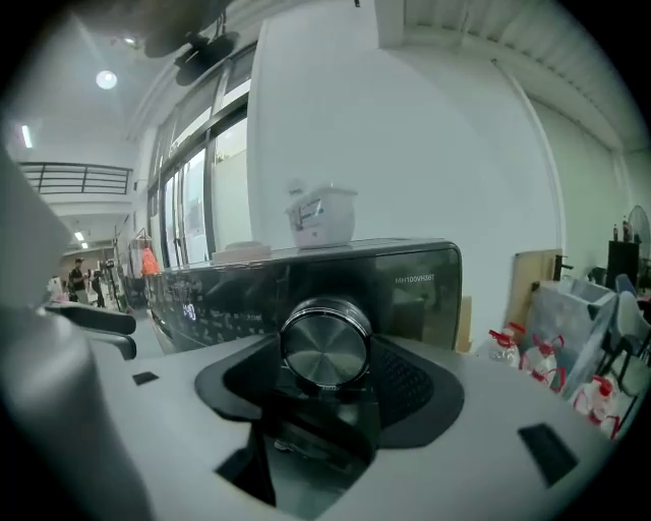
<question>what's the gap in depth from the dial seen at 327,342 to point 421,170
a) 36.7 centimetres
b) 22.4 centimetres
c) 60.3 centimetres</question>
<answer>c</answer>
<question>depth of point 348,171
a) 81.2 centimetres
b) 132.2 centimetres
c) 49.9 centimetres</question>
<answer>a</answer>
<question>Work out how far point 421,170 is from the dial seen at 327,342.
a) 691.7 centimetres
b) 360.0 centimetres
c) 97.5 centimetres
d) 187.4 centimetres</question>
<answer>c</answer>
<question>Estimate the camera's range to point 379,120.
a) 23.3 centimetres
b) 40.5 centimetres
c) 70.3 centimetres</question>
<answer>c</answer>
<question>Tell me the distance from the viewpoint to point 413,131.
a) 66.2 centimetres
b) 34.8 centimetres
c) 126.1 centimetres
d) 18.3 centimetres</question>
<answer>a</answer>
